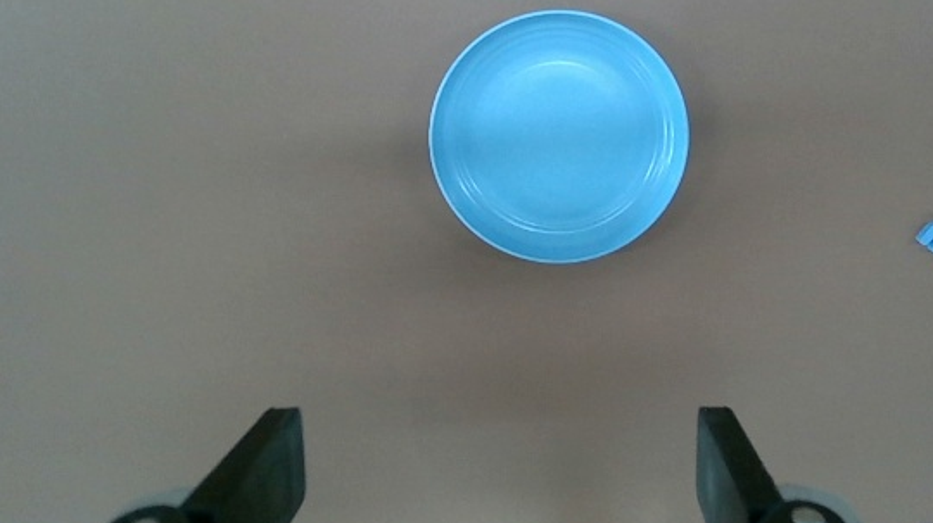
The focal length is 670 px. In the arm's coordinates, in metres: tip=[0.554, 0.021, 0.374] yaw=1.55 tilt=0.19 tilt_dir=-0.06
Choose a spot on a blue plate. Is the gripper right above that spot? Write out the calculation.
Blue plate: pixel (558, 137)
Spot straight below the gripper: (533, 118)
Offset right in the image ≈ 0.019 m
Offset up in the image ≈ -0.015 m
Image right, in the arm's axes = (cos(yaw), sin(yaw)) = (cos(1.55), sin(1.55)) = (0.021, 1.000)
Image up, in the arm's axes = (-sin(yaw), cos(yaw)) = (-1.000, 0.021)
Move = offset right * image right + offset up * image up = 0.019 * (0.021, 1.000) + (-0.015) * (-1.000, 0.021) = (0.015, 0.019) m
New position = tip + move = (0.554, 0.021) + (0.015, 0.019) = (0.569, 0.040) m
Distance to move = sqrt(0.015^2 + 0.019^2) = 0.024 m
Lined up (within 0.02 m)? 0.024 >= 0.02, so no
